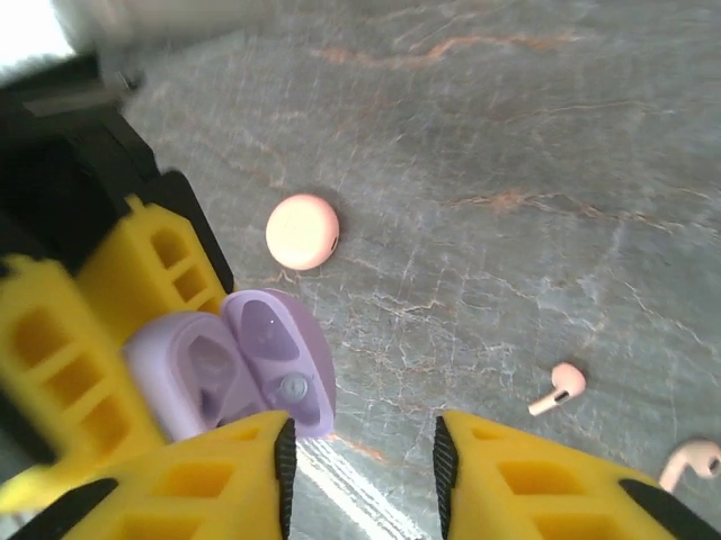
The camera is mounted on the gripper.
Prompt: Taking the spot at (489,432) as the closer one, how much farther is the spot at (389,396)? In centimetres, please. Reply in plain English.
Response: Relative to the spot at (489,432), the spot at (389,396) is further back by 18.3 centimeters.

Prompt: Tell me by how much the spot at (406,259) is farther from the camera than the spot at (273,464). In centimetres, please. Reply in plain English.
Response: The additional distance from the camera to the spot at (406,259), beyond the spot at (273,464), is 19.5 centimeters.

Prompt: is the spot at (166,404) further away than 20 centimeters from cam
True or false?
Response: False

